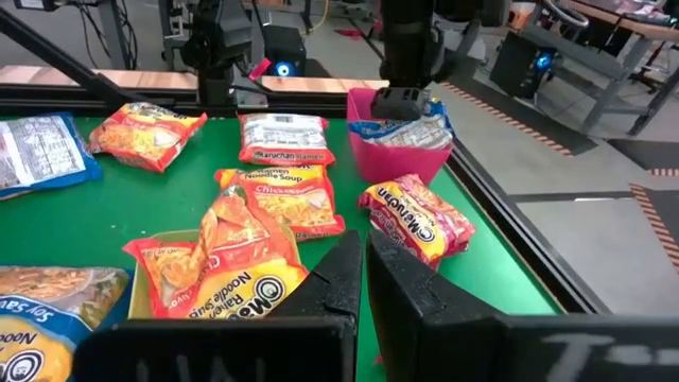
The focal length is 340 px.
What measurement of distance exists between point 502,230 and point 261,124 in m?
0.369

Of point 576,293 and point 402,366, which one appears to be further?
point 576,293

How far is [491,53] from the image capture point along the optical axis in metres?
3.887

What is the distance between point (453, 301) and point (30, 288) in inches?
13.51

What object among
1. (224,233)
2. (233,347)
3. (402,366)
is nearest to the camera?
(233,347)

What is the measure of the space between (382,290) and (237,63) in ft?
1.853

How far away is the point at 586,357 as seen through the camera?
0.036 m

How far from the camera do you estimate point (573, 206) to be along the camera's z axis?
6.509ft

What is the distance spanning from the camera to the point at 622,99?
10.098ft

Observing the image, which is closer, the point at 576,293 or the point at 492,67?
the point at 576,293

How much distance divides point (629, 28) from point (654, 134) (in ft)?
3.797

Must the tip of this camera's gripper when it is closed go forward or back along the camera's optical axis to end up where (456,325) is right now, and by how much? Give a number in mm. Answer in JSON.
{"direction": "back", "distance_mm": 64}

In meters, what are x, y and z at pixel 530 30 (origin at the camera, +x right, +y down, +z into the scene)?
(1.769, -1.449, 3.123)

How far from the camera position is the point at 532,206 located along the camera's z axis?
1925mm

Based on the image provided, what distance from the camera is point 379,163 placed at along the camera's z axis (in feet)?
1.533

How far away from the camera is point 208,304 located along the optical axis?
0.855 feet

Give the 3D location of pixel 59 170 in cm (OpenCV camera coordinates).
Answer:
(-32.2, -2.1, 39.5)

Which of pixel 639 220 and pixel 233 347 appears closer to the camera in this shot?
pixel 233 347

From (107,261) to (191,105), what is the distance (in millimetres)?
310

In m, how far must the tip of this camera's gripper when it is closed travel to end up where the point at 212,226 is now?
0.190

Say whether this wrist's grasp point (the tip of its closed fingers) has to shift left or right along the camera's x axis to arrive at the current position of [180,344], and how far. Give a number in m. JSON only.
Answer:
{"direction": "left", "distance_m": 0.026}

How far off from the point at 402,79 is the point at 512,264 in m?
0.259

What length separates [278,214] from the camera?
14.79 inches

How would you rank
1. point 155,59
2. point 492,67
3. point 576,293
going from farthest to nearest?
1. point 492,67
2. point 155,59
3. point 576,293

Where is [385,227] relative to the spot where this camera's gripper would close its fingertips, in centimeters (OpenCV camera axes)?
(4.7, 2.8, 30.4)

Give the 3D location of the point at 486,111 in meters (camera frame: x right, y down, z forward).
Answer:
(1.232, -0.635, 2.845)

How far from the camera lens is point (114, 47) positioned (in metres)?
1.394
